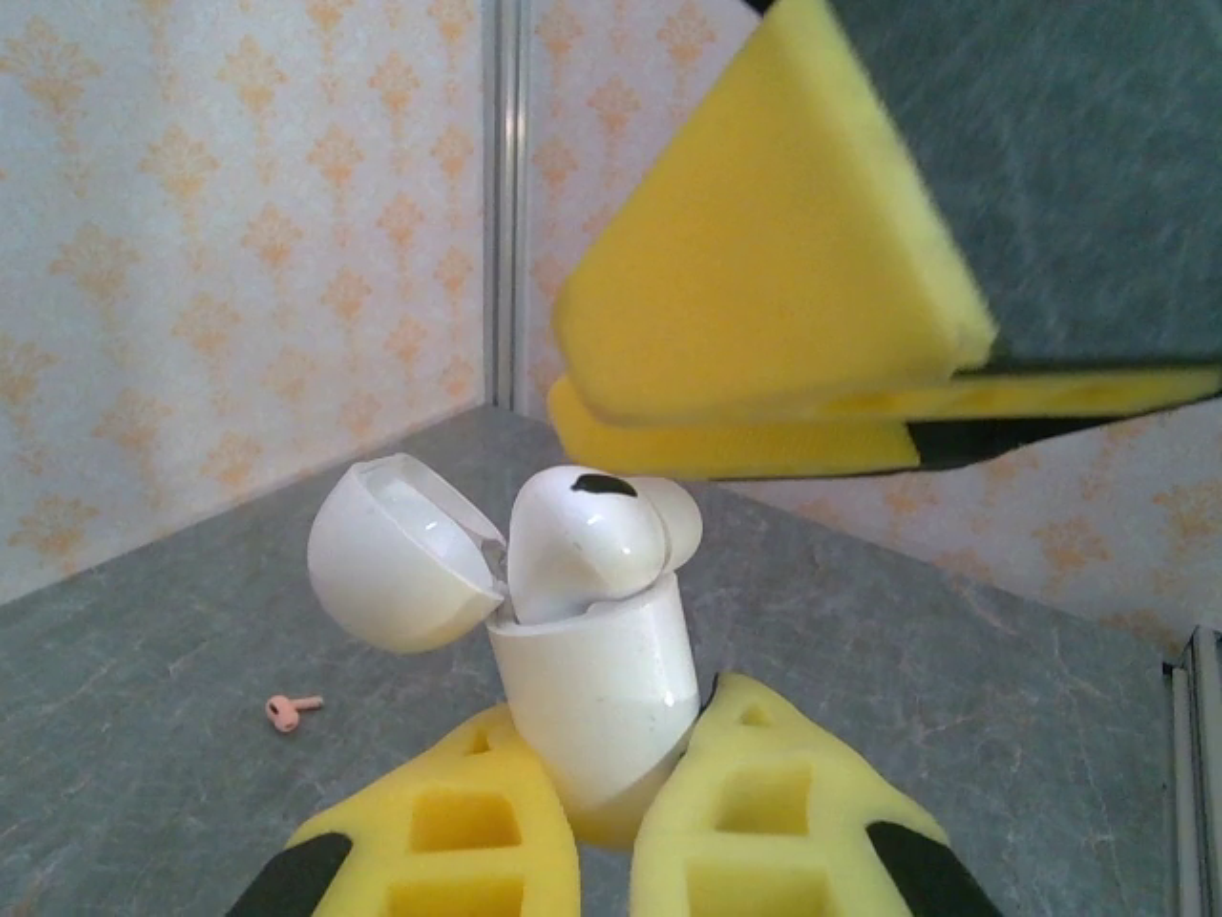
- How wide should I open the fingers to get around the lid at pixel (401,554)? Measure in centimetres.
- The width of the lid at pixel (401,554) is 1.9 cm.
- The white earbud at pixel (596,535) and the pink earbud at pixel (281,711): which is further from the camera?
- Between the white earbud at pixel (596,535) and the pink earbud at pixel (281,711), the more distant from the lens is the pink earbud.
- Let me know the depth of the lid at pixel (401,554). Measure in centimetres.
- Seen from the camera, the lid at pixel (401,554) lies at a depth of 6.9 cm.
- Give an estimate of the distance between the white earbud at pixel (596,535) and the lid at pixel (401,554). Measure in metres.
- In the real scene, the white earbud at pixel (596,535) and the lid at pixel (401,554) are separated by 0.018 m, point to point.
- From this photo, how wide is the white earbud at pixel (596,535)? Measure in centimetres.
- The true width of the white earbud at pixel (596,535) is 1.3 cm.
